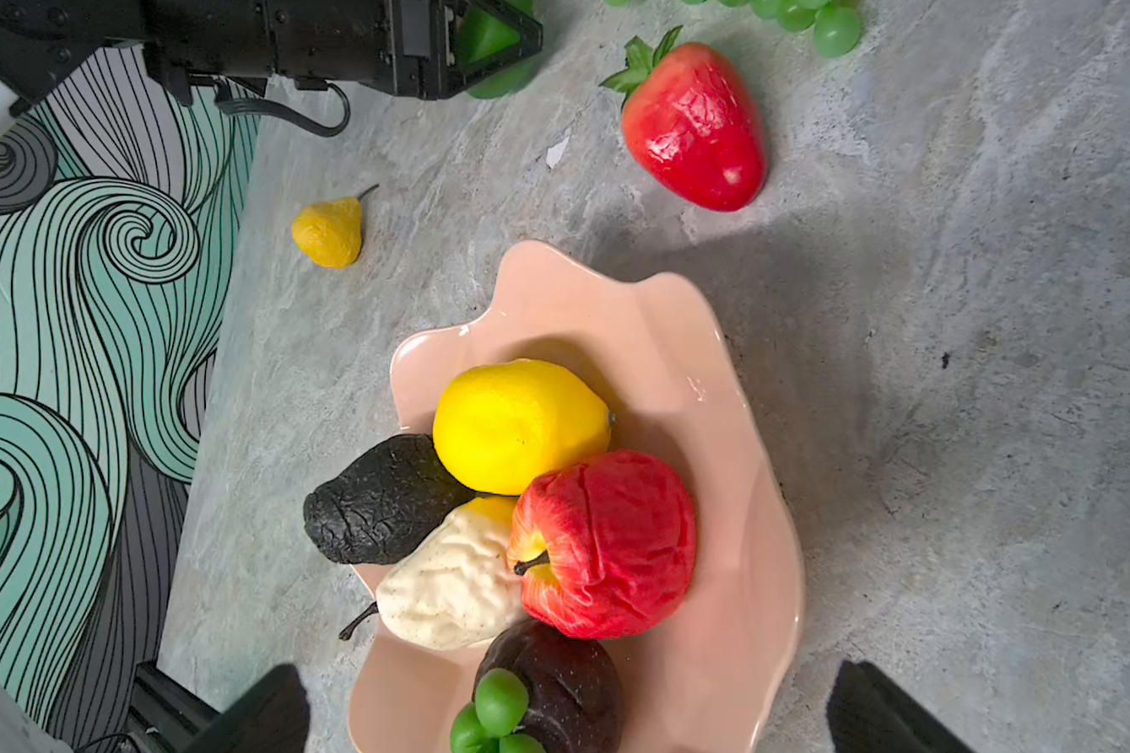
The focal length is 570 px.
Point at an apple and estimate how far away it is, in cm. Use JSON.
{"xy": [602, 534], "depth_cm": 20.3}
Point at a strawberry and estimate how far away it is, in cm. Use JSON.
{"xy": [692, 126], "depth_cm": 25.2}
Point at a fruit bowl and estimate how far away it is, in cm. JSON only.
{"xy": [636, 337], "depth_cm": 24.9}
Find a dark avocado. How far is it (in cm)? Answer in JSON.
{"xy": [377, 509], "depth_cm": 26.8}
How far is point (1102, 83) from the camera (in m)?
0.192
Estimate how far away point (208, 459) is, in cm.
65.3
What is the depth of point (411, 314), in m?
0.439
